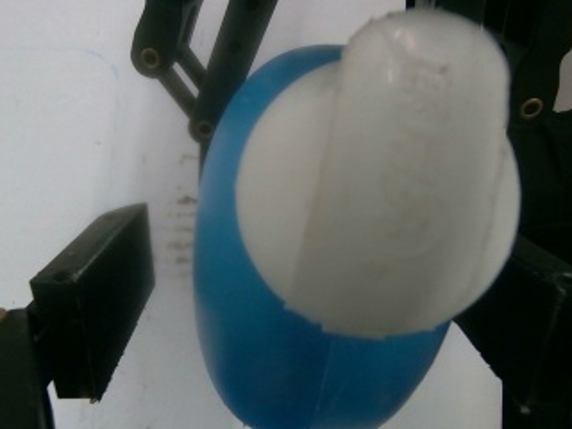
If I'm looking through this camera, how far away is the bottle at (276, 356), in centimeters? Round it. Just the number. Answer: 10
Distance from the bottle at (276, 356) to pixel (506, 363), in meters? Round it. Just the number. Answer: 0.05
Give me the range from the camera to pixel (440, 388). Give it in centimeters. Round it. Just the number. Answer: 29
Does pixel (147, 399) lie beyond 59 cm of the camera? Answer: No.
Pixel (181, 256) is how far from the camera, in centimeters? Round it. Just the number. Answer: 29
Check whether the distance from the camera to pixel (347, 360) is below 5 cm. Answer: No.
